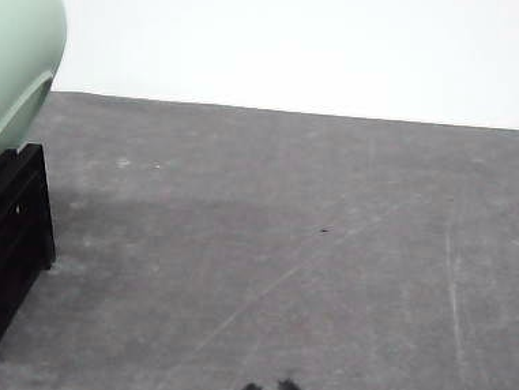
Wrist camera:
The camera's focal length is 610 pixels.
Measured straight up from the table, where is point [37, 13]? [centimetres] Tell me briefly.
Point [37, 13] is 16.4cm above the table.
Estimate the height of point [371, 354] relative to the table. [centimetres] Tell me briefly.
Measured up from the table, point [371, 354] is at 0.0cm.
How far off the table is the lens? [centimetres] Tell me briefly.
The lens's height over the table is 21.6cm.
